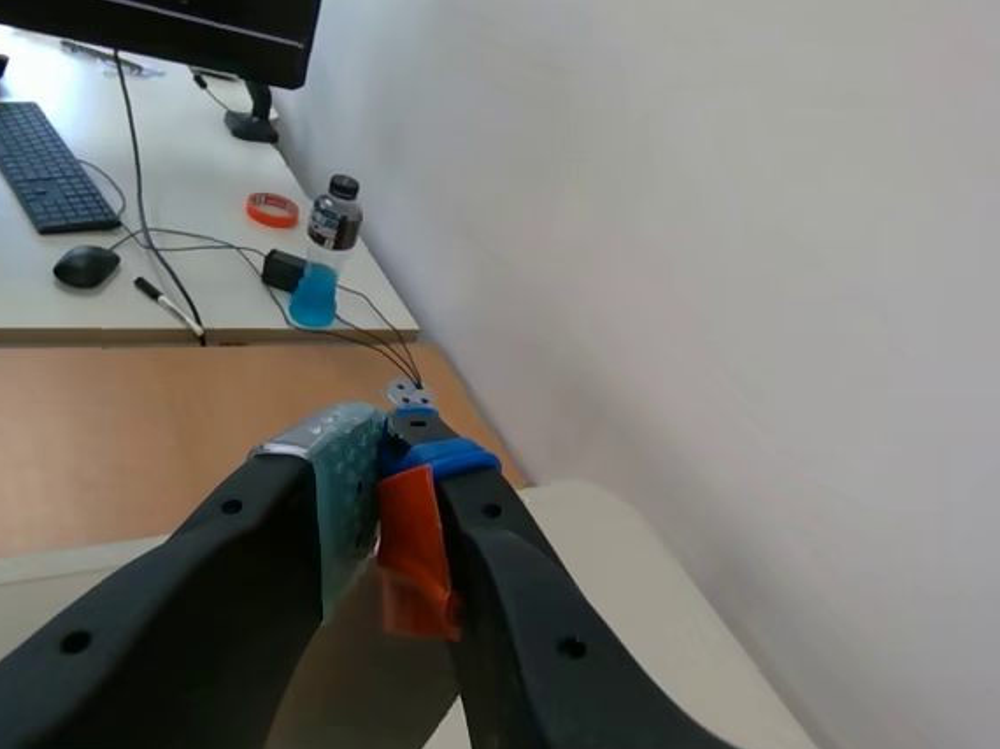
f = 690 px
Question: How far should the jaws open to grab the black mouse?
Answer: Approx. 2.9 inches

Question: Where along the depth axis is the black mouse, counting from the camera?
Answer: Approx. 35.4 inches

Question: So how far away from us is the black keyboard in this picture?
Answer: Approx. 41.7 inches

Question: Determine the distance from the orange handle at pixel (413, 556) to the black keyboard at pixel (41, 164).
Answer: Approx. 47.9 inches

